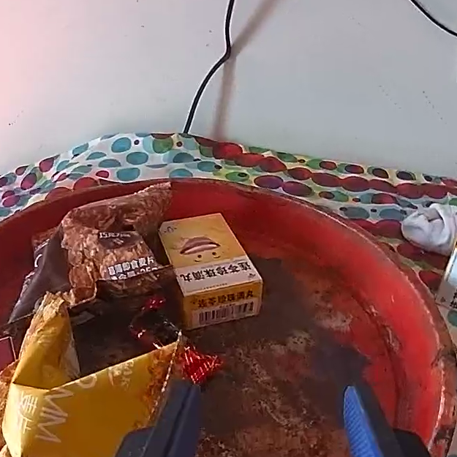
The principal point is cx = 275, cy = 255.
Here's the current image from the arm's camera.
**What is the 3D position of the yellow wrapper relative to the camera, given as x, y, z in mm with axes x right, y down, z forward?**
(-75, 53, 155)

